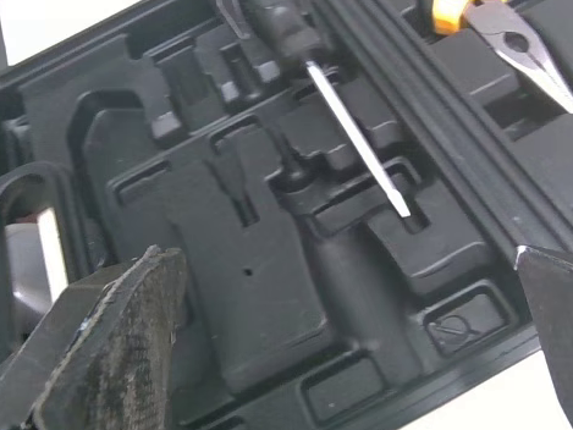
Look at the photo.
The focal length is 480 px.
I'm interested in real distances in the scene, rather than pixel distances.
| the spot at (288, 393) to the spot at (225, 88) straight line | 0.131 m |
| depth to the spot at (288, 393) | 0.153 m |
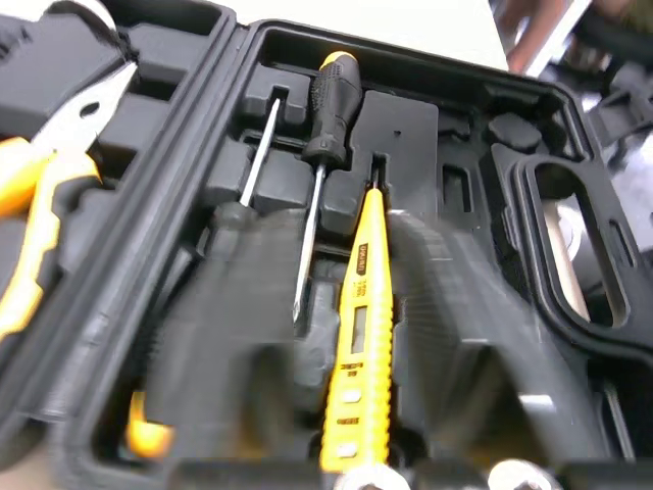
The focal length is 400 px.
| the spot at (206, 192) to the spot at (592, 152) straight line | 0.201 m |
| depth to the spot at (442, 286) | 0.066 m |
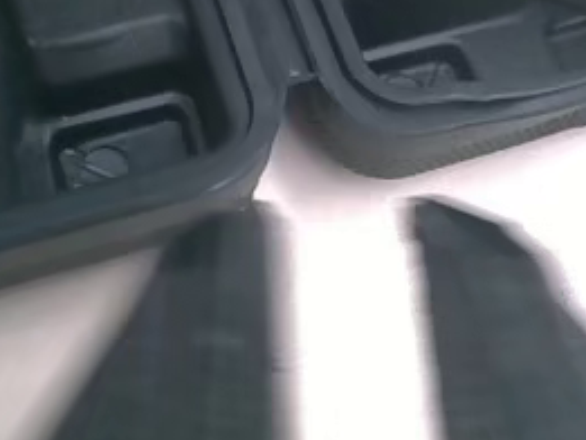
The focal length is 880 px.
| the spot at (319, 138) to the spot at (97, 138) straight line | 0.042 m |
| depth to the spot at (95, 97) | 0.160 m |
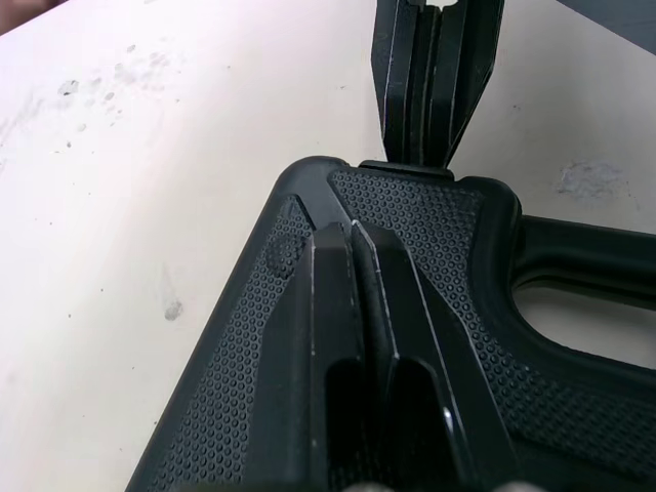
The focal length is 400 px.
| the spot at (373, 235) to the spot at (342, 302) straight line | 0.030 m |
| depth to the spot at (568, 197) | 0.156 m |
